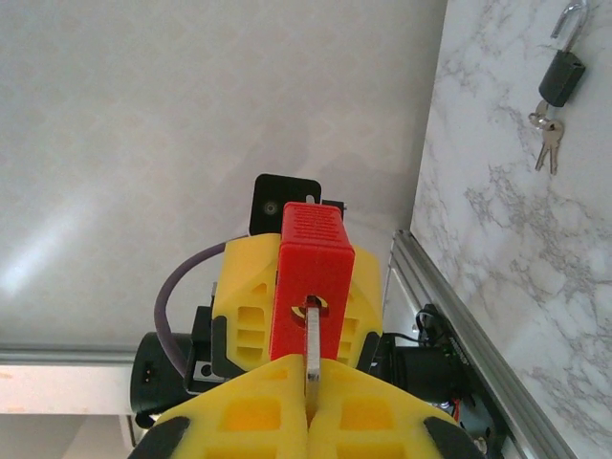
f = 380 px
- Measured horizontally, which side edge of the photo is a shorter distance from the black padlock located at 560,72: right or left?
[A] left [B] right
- [B]
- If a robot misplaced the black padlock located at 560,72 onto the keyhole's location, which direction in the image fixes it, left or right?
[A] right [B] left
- [A]
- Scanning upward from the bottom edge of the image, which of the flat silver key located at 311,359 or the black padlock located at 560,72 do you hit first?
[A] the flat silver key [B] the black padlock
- [A]
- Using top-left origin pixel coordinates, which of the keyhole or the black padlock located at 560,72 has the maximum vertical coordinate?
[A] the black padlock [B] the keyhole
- [B]
